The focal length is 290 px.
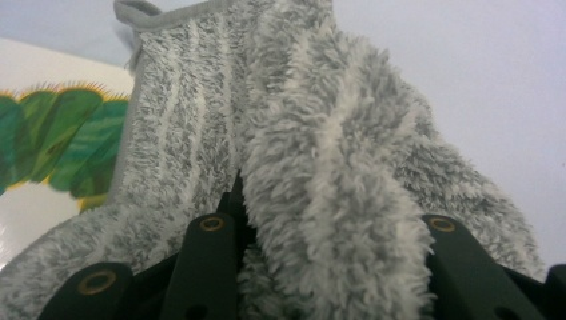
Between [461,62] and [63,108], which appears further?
[461,62]

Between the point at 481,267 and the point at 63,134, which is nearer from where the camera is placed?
the point at 481,267

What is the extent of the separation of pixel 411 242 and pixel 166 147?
0.302 ft

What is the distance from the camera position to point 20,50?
0.439 feet

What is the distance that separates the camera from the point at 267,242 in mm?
72

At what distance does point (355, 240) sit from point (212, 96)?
0.094m

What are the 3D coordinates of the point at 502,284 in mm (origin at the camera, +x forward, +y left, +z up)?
(56, -43, -24)

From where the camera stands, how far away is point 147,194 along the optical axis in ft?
0.323

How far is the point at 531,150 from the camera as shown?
0.463ft

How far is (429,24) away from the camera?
0.170 m

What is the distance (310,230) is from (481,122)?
0.419 ft

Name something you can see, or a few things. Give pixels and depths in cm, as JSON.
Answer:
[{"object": "towel", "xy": [321, 154], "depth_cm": 7.8}, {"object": "book cover", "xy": [46, 146], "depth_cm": 11.7}]

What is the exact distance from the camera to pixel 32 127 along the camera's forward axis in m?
0.120

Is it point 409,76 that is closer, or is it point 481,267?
point 481,267

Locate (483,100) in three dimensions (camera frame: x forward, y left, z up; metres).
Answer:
(0.151, -0.106, 0.031)

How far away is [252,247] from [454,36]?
0.557 ft

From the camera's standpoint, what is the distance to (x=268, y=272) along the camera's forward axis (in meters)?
0.072

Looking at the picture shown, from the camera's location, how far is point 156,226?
94 mm
